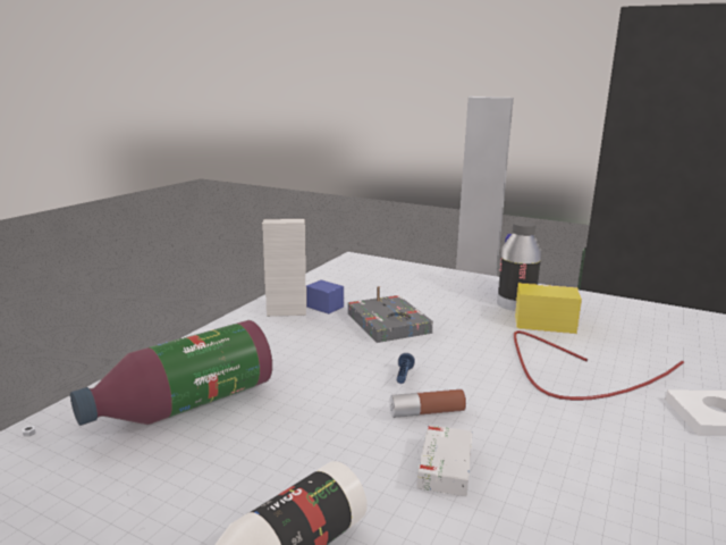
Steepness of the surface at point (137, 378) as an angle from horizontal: 52 deg
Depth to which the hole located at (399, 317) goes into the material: 0.5 cm
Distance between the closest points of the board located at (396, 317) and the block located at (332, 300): 1.8 cm
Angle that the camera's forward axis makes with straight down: 71 deg
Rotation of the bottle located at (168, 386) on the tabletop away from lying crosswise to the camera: 40 deg
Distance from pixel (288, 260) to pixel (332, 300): 8.3 cm
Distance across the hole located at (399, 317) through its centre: 3.1 cm
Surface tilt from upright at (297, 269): 0 deg
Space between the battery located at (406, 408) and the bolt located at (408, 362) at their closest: 3.6 cm
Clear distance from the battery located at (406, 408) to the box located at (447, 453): 3.3 cm
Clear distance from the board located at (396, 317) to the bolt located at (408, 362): 6.3 cm
